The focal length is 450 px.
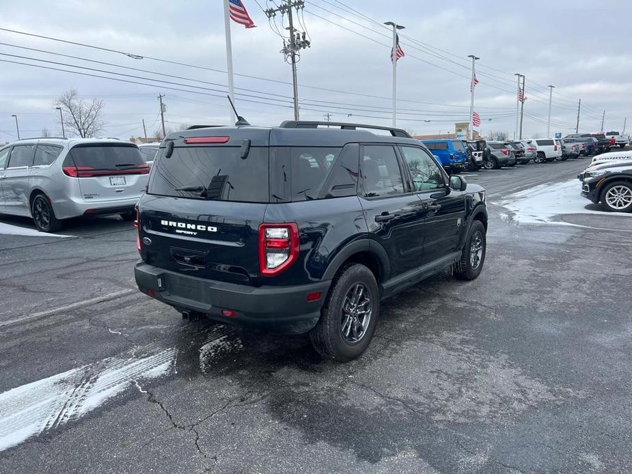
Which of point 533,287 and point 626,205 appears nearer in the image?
point 533,287

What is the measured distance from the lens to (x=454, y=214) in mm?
5219

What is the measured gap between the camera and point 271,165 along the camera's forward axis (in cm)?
323

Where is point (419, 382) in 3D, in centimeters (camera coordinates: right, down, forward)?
(78, 110, 341)

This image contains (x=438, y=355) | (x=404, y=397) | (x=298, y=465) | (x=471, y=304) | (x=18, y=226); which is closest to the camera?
(x=298, y=465)

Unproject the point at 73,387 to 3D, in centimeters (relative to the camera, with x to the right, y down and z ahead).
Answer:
(-181, 112, 337)

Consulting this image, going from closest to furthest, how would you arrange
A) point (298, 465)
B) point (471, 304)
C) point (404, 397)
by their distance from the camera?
point (298, 465), point (404, 397), point (471, 304)

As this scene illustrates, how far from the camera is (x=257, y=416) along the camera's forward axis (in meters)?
3.00

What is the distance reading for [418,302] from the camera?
518 cm

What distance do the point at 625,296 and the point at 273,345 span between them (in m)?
4.27

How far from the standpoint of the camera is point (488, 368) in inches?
143

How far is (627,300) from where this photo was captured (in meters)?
5.23

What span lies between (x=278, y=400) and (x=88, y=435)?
3.98 ft

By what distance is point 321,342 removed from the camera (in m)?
3.54

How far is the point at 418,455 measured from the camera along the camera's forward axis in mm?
2619

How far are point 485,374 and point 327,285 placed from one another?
4.74ft

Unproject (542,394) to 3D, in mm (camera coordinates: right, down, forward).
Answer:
(1634, 1134, 3254)

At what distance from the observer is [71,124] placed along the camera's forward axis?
188 ft

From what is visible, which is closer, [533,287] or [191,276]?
[191,276]

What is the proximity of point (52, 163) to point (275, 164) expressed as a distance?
7437 mm

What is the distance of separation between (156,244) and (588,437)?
3.35 m

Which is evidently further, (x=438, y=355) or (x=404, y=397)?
(x=438, y=355)

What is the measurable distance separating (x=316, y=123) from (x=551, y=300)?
11.5ft
